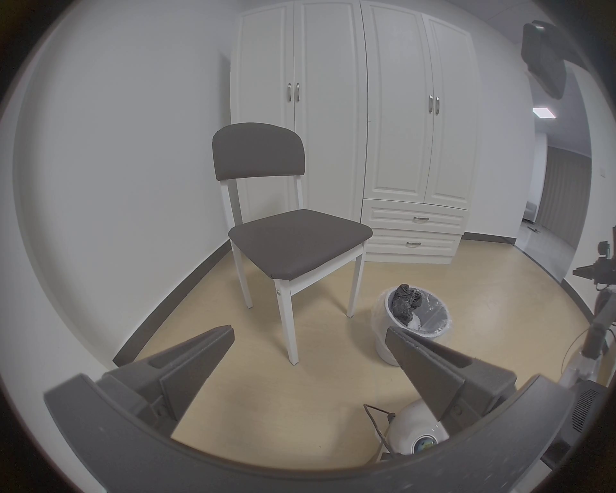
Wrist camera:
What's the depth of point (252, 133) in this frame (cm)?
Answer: 51.2 cm.
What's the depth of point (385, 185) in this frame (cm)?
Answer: 89.1 cm.
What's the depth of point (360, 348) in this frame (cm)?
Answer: 58.3 cm.
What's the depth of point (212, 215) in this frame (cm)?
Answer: 106.8 cm.
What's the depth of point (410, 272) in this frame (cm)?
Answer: 101.2 cm.
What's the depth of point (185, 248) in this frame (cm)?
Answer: 84.5 cm.
